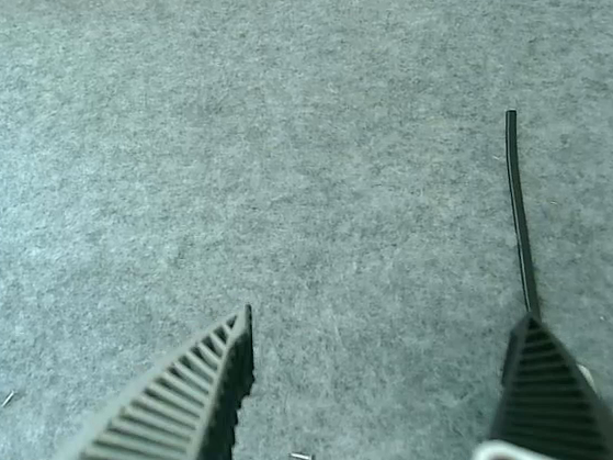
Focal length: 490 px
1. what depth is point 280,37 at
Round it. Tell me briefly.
Estimated at 33 cm.
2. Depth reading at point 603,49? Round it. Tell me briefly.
Roughly 28 cm from the viewpoint.
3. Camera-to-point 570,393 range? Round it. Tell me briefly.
I'd estimate 9 cm.
